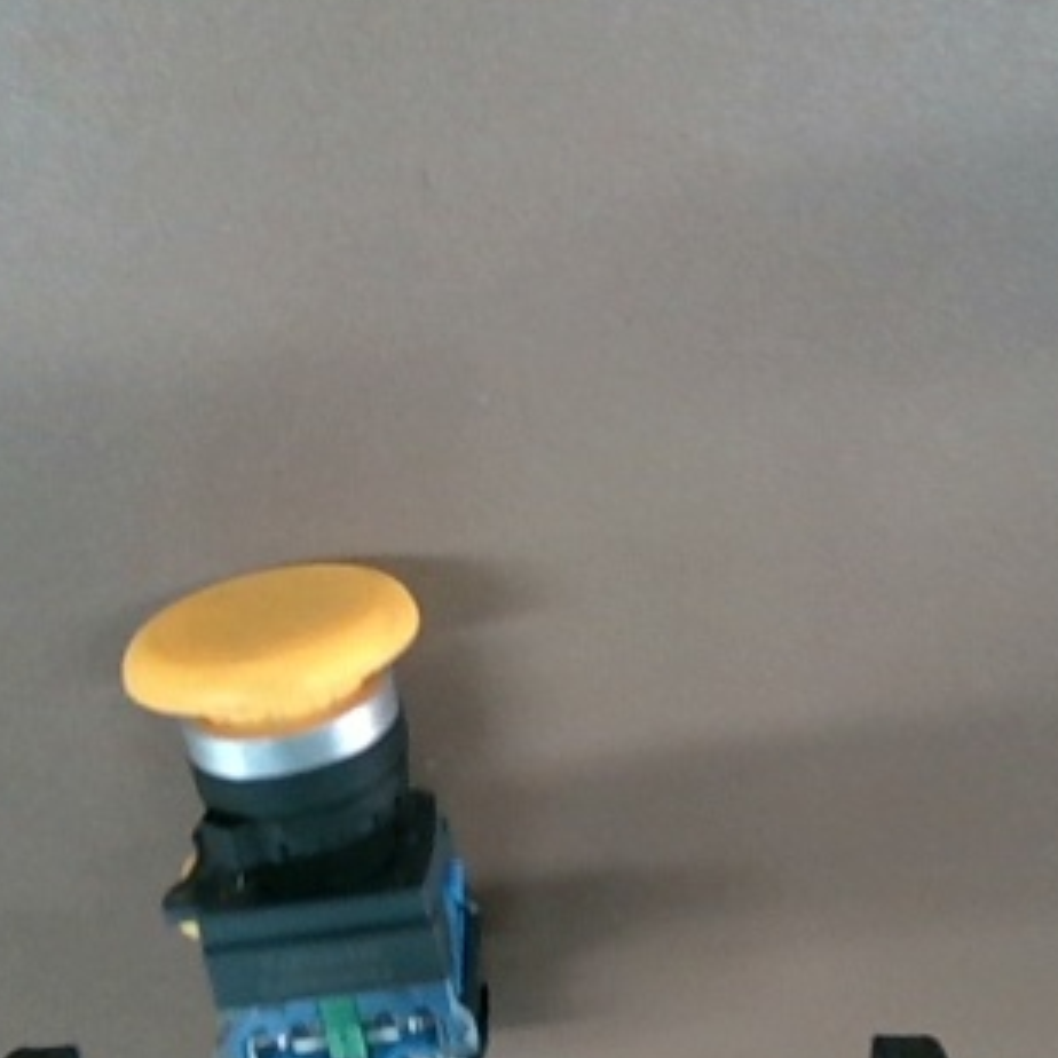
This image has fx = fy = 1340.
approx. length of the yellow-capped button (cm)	4
